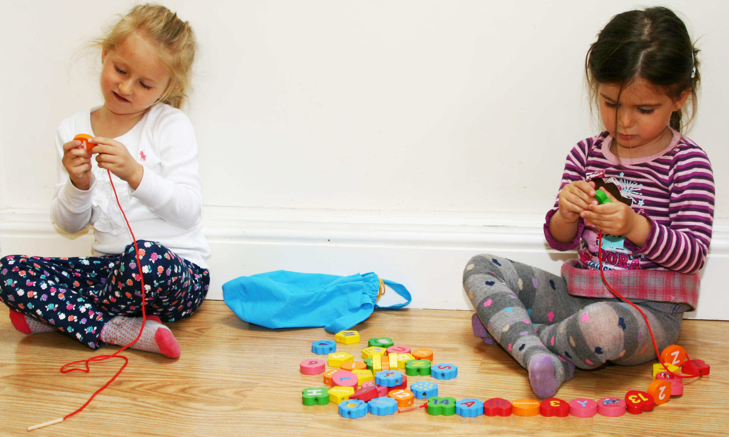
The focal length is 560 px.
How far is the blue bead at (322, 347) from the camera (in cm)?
107.1
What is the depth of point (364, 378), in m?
0.926
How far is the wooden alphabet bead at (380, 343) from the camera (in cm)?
109.8
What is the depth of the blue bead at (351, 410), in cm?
79.6
